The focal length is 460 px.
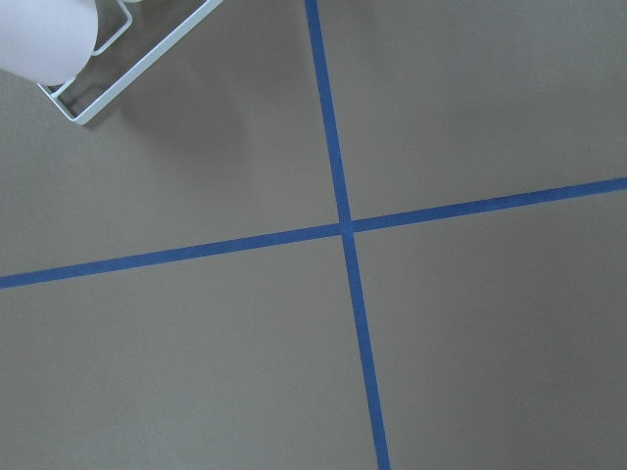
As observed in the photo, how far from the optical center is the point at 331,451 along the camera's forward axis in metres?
0.375

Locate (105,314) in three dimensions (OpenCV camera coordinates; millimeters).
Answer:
(-174, 64, 381)

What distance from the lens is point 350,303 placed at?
37.3 centimetres

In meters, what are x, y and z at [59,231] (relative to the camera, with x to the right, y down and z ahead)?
(-0.213, -0.005, 0.381)

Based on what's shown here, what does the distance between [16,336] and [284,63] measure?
32.1 centimetres

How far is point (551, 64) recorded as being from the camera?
36.4cm

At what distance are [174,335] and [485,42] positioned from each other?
0.348 meters

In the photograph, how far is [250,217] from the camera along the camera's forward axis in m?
0.375

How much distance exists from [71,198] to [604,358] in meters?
0.457

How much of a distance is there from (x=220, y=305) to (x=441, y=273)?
0.598 ft

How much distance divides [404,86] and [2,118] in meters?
0.336

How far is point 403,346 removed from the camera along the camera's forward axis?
0.372m

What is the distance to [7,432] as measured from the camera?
385 mm

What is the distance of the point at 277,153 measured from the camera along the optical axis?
37.3 cm

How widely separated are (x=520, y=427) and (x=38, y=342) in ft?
1.331

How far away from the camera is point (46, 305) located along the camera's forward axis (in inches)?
15.05

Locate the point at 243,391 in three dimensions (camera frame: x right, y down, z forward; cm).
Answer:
(-5.8, 12.7, 37.7)

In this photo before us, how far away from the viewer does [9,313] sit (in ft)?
1.258
